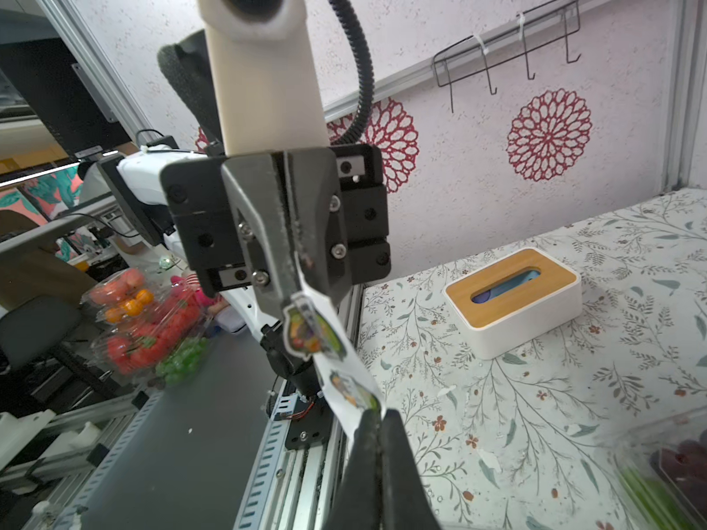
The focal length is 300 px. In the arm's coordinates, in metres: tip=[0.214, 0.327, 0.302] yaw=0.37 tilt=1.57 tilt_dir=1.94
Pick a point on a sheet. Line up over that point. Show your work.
Sheet: pixel (324, 350)
Spot straight below the gripper: (383, 428)
Offset right in the picture: about -0.008 m
Offset up in the picture: about 0.004 m
Picture right, in the arm's axes = (cos(yaw), sin(yaw)) = (cos(0.37), sin(0.37)) = (0.932, 0.362)
Picture up, in the arm's axes = (-sin(yaw), cos(yaw)) = (-0.362, 0.932)
Move = offset right * picture right + offset up * picture up = -0.008 * (0.932, 0.362) + 0.004 * (-0.362, 0.932) = (-0.009, 0.001) m
New position = tip + move = (0.214, 0.327) + (-0.009, 0.001) = (0.205, 0.328) m
Length of the move = sqrt((-0.009)^2 + 0.001^2) = 0.009 m
Lined up already (within 0.02 m)? 0.009 < 0.02, so yes
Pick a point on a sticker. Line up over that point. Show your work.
Sticker: pixel (357, 396)
Spot straight below the gripper: (383, 428)
Offset right in the picture: about -0.004 m
Offset up in the picture: about 0.003 m
Picture right, in the arm's axes = (cos(yaw), sin(yaw)) = (cos(0.37), sin(0.37)) = (0.932, 0.362)
Picture up, in the arm's axes = (-sin(yaw), cos(yaw)) = (-0.362, 0.932)
Move = offset right * picture right + offset up * picture up = -0.004 * (0.932, 0.362) + 0.003 * (-0.362, 0.932) = (-0.005, 0.001) m
New position = tip + move = (0.214, 0.327) + (-0.005, 0.001) = (0.209, 0.328) m
Length of the move = sqrt((-0.005)^2 + 0.001^2) = 0.005 m
Lined up already (within 0.02 m)? 0.005 < 0.02, so yes
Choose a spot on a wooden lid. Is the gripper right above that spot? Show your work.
Wooden lid: pixel (511, 299)
Spot straight below the gripper: (383, 428)
Offset right in the picture: about 0.129 m
Offset up in the picture: about 0.309 m
Picture right, in the arm's axes = (cos(yaw), sin(yaw)) = (cos(0.37), sin(0.37)) = (0.932, 0.362)
Picture up, in the arm's axes = (-sin(yaw), cos(yaw)) = (-0.362, 0.932)
Move = offset right * picture right + offset up * picture up = 0.129 * (0.932, 0.362) + 0.309 * (-0.362, 0.932) = (0.008, 0.335) m
New position = tip + move = (0.214, 0.327) + (0.008, 0.335) = (0.222, 0.662) m
Length of the move = sqrt(0.008^2 + 0.335^2) = 0.335 m
Lined up (within 0.02 m)? 0.335 >= 0.02, so no
